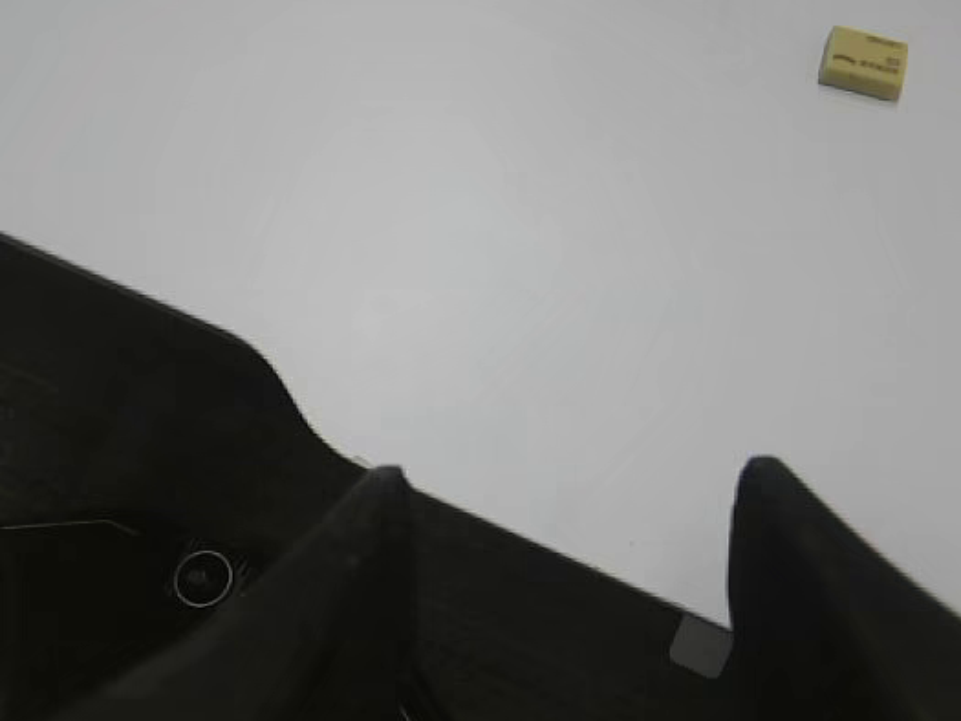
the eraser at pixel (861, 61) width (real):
2.3 centimetres.
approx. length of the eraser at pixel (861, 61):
3.3 centimetres.
